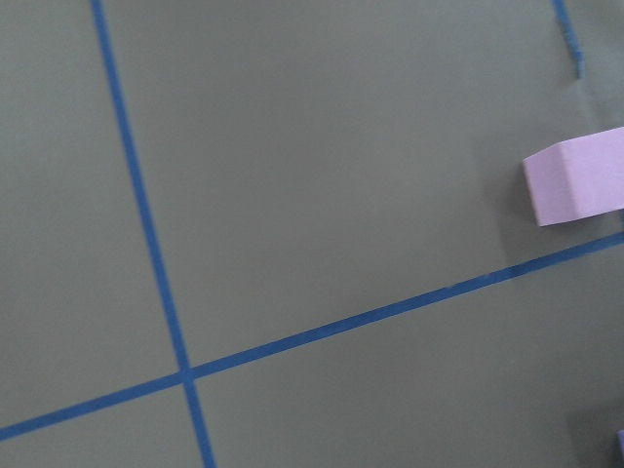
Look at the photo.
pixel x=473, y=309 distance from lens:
38.7 centimetres
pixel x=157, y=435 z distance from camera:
37.8 centimetres
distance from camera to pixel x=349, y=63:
40.3 centimetres
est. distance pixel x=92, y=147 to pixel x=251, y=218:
15.2 centimetres
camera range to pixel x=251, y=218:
39.2 centimetres
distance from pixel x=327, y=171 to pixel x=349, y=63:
9.9 centimetres
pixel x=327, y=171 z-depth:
39.6 centimetres
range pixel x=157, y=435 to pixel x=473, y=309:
28.6 centimetres
